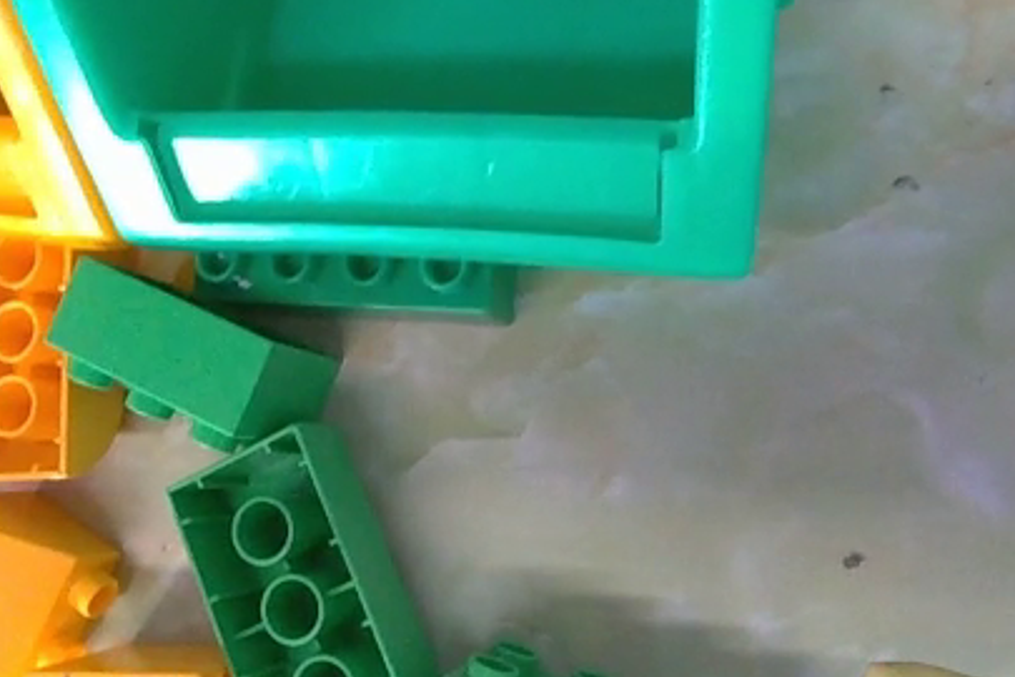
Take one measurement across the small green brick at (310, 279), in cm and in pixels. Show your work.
True size ≈ 6.4 cm
Edge pixels: (198, 272), (515, 293)
Size in pixels = √((515 − 198)² + (293 − 272)²) = 318 px
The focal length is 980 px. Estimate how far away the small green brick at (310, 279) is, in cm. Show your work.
Depth = focal length × true size / size in pixels = 980 × 6.4 / 318 = 19.7 cm
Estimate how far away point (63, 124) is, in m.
0.176
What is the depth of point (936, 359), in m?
0.180
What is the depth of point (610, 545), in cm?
19.1
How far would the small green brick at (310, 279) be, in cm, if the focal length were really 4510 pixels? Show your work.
Depth = focal length × true size / size in pixels = 4510 × 6.4 / 318 = 90.8 cm
